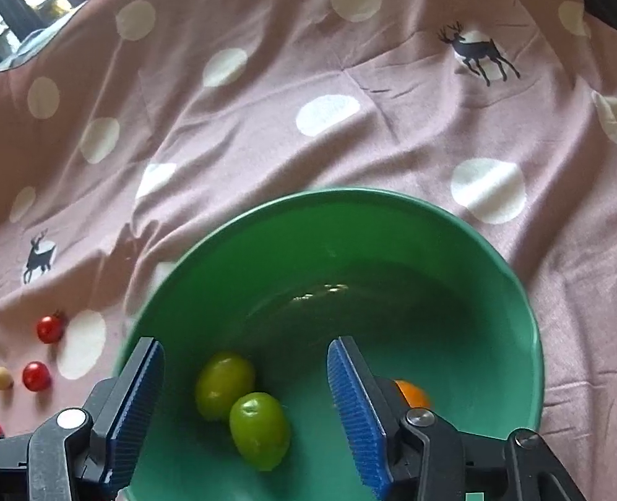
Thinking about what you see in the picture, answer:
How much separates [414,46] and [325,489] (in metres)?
0.43

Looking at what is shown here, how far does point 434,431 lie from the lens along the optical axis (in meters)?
0.07

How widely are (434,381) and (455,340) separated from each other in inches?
1.03

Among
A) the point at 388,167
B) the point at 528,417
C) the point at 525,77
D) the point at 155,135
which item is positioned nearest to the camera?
the point at 528,417

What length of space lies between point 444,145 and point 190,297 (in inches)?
9.29

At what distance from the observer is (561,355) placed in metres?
0.19

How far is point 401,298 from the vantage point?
232mm

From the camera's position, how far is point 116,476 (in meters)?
0.06

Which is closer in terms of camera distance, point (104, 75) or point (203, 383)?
point (203, 383)

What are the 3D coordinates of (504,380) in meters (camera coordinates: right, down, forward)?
(0.093, 0.060, 0.155)

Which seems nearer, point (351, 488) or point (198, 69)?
point (351, 488)

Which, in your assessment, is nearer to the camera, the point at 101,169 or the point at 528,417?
the point at 528,417

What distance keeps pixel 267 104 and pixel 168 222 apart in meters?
0.19

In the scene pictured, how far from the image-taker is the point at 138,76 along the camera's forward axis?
45.6 cm

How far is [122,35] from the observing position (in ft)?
1.47

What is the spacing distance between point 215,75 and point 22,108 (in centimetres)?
34.6

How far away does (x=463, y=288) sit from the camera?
0.639 feet

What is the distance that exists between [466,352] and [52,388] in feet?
1.12

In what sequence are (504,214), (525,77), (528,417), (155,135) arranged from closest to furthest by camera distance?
(528,417)
(504,214)
(525,77)
(155,135)

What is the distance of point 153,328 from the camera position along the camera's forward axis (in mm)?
202

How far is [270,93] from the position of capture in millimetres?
422

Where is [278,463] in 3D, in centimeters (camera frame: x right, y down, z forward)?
(-1.4, 12.5, 20.0)

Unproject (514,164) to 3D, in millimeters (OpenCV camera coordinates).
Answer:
(174, -70, 280)
